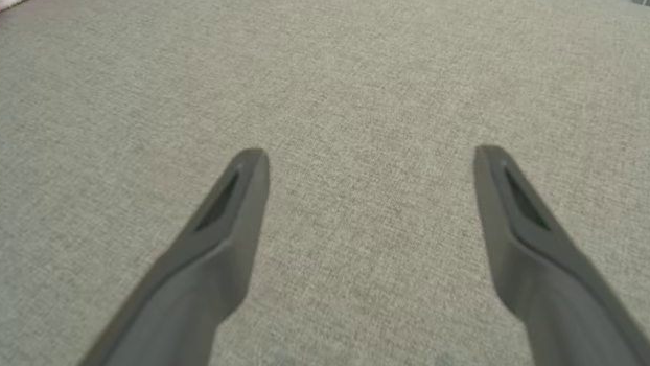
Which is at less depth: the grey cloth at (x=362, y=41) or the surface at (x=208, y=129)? It looks like the surface at (x=208, y=129) is nearer.
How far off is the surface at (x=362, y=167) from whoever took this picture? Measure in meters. About 0.208 m.
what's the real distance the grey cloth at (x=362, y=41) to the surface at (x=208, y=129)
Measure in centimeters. Roughly 9.9 cm in a straight line.
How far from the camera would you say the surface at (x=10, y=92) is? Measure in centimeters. 25.8 cm or so.
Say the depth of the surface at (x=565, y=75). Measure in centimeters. Roughly 24.6 cm.
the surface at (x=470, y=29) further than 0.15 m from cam yes
